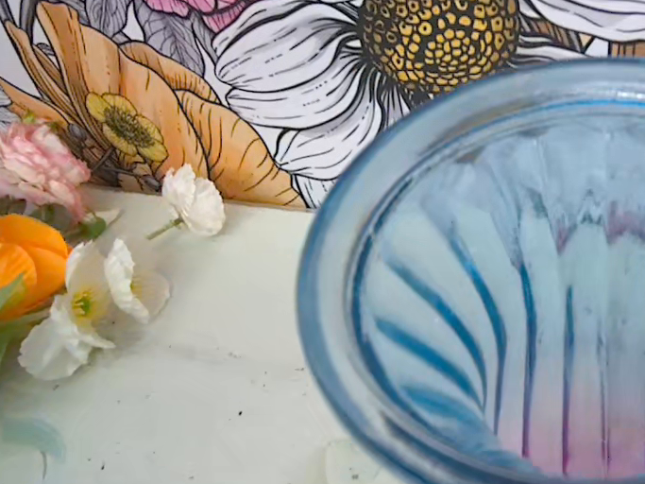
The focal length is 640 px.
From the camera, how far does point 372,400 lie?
95 millimetres

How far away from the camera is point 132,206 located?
22.32 inches

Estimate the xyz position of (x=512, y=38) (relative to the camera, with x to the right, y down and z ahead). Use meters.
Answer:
(0.108, -0.109, 0.351)

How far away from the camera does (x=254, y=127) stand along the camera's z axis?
1.652 ft

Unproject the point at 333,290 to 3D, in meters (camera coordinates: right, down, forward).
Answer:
(0.003, 0.008, 0.111)

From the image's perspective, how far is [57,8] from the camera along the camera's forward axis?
51.7 cm

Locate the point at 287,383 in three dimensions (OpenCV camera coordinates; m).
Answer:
(-0.015, 0.076, 0.390)

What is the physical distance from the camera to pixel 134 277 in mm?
495

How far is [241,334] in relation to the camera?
0.430 metres

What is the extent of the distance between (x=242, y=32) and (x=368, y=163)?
346 mm

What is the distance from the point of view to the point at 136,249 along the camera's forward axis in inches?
20.62

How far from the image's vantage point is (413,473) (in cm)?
8.6

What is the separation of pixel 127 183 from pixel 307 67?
9.52 inches

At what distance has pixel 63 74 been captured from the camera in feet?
1.846
